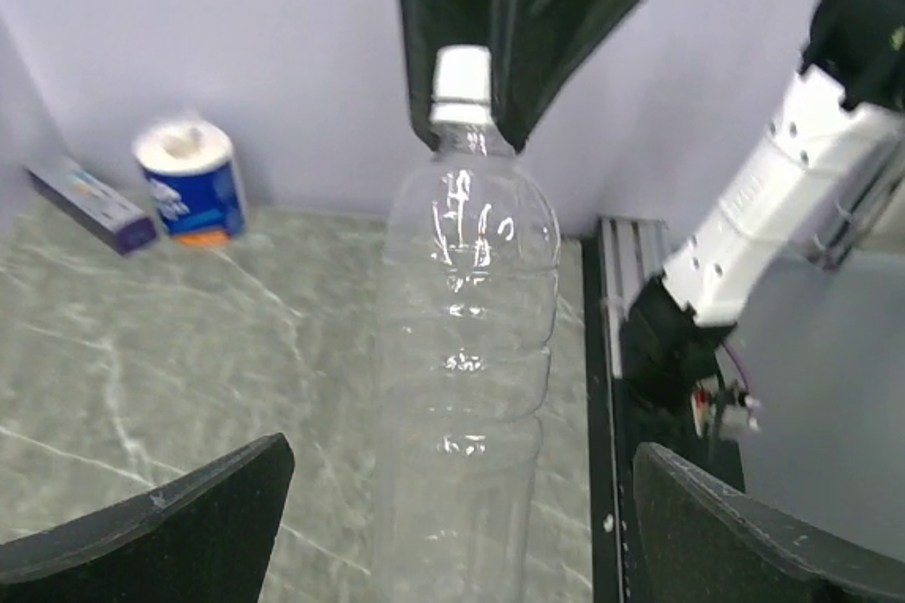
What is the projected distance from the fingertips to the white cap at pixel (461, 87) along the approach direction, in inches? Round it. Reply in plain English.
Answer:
4 in ahead.
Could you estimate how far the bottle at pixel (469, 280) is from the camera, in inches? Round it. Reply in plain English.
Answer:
That's 7 in.
